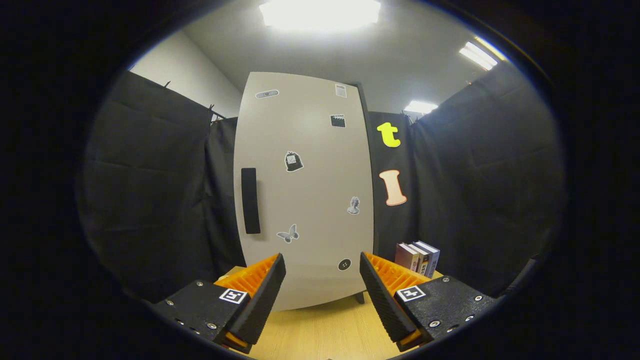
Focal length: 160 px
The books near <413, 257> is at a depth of 0.49 metres.
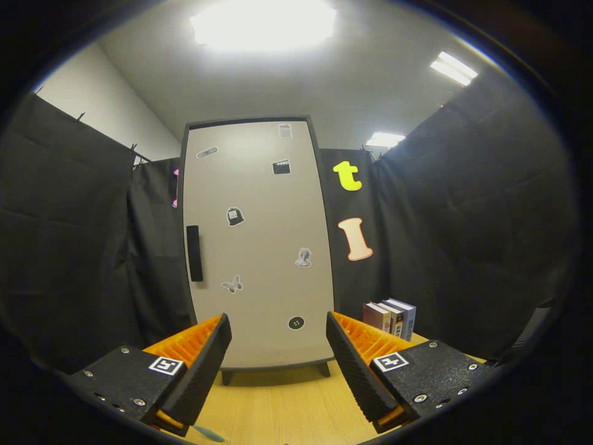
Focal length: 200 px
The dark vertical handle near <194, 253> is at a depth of 0.40 metres.
